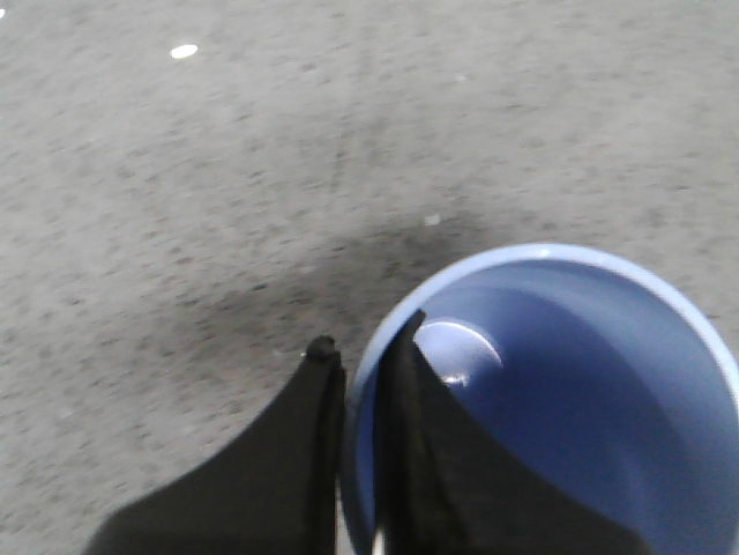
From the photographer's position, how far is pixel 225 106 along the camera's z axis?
0.732 ft

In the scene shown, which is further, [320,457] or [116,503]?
[116,503]

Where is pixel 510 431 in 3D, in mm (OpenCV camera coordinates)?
(43, 54, 172)

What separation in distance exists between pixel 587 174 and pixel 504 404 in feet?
0.332

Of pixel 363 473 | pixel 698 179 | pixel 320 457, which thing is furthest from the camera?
pixel 698 179

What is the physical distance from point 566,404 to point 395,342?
0.234 ft

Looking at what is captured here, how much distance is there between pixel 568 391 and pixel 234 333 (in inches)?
4.62

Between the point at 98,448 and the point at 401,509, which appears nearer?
the point at 401,509

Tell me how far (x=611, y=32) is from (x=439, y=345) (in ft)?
0.494

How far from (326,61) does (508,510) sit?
0.198 metres

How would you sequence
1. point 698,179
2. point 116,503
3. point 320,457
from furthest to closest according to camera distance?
point 698,179, point 116,503, point 320,457

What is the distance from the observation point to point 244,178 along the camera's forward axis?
219mm

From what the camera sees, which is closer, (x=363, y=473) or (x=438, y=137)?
(x=363, y=473)

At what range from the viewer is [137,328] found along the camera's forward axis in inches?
8.18

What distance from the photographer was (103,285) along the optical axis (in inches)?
8.26

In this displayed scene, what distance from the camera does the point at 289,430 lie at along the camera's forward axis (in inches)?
3.12

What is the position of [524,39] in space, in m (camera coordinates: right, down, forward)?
(0.063, -0.087, 0.233)

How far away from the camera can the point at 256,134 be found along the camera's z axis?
0.728 feet

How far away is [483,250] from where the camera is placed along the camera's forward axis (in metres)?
0.219

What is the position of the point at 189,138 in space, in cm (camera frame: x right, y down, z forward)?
(-7.0, -4.4, 22.0)

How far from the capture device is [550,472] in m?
0.154

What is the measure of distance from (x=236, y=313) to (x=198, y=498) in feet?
0.498

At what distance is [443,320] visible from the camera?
0.621ft
